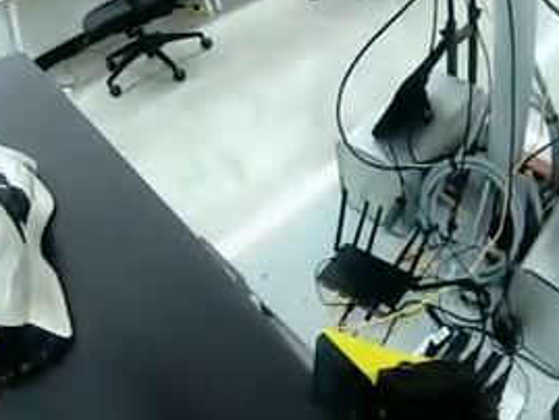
please estimate depth for the spot at pixel (x=366, y=107)
[centimetres]
173.9

How far from the spot at pixel (x=158, y=105) is the spot at pixel (x=325, y=327)? [centimetres]
152.1

camera to the spot at pixel (x=429, y=227) longer than camera to the spot at pixel (x=487, y=163)?
Yes.

